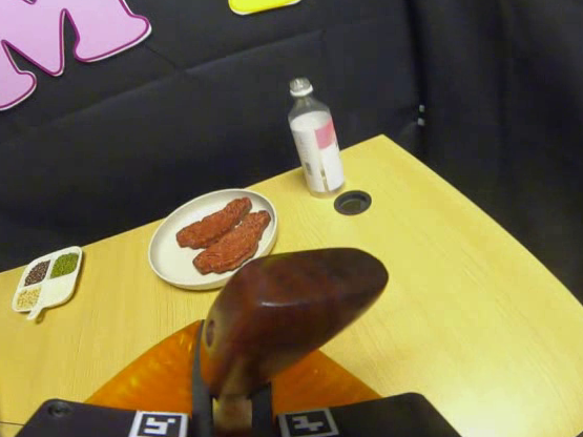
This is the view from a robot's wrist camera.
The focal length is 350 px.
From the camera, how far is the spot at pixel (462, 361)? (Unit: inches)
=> The depth is 10.9 inches.
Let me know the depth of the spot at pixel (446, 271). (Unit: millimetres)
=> That's 366 millimetres.
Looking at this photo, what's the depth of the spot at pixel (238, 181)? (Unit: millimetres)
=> 727 millimetres.
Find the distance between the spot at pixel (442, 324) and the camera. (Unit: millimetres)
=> Around 318 millimetres.
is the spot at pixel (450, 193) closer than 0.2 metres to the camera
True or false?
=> False
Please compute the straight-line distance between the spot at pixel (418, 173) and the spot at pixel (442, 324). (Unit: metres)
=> My estimate is 0.278 metres.
